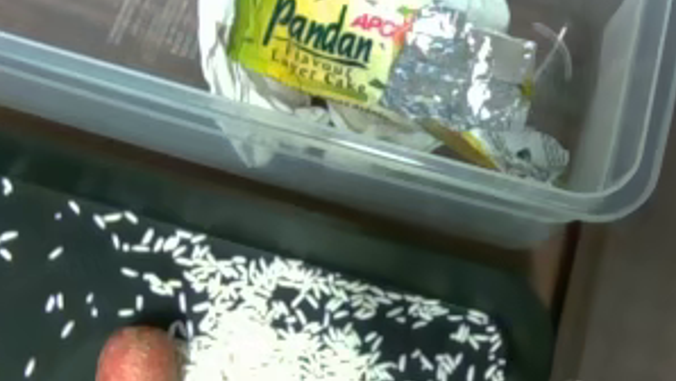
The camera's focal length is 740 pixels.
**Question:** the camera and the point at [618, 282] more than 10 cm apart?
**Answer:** yes

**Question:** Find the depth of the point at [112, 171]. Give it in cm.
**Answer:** 30.1 cm from the camera.

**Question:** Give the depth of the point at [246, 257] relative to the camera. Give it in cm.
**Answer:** It's about 30.2 cm away.

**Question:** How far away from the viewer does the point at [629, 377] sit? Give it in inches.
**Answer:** About 11.0 in.

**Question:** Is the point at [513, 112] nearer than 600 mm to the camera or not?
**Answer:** yes

